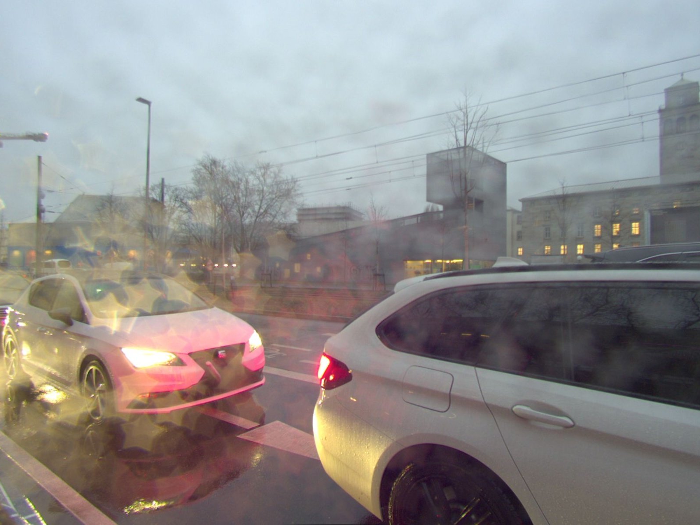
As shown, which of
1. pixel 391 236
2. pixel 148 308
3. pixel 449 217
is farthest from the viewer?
pixel 391 236

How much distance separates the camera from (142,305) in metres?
5.91

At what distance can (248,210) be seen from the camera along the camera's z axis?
73.4 meters

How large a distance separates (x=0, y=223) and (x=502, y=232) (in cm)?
4765

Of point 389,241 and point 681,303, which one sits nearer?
point 681,303

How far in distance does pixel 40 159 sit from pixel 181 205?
40.4 meters

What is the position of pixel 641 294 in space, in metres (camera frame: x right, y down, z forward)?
(1.16, 0.12, 1.77)

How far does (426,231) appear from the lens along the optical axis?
45380 mm

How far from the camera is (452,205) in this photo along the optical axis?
47532mm

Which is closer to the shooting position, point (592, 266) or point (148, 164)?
point (592, 266)

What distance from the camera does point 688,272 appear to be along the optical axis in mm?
1629

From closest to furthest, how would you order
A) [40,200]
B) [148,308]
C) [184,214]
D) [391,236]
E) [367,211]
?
[148,308], [367,211], [40,200], [391,236], [184,214]

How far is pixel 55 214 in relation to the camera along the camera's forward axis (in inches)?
1345

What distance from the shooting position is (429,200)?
149 feet

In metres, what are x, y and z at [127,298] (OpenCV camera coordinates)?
(-3.04, 0.47, 5.89)

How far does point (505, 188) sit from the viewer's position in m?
49.4

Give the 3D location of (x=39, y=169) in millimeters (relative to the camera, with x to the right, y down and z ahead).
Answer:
(-23964, -6963, 33214)

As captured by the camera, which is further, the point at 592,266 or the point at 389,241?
the point at 389,241

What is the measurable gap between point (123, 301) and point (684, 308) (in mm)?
6927

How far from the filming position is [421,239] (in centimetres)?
4591

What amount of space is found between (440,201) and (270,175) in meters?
43.2

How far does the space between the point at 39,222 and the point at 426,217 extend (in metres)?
33.3

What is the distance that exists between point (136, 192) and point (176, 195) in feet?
20.4
